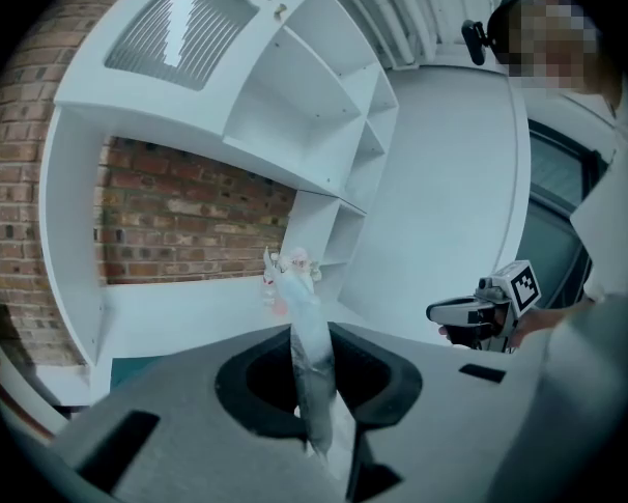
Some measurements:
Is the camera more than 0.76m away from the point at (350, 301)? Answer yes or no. Yes.
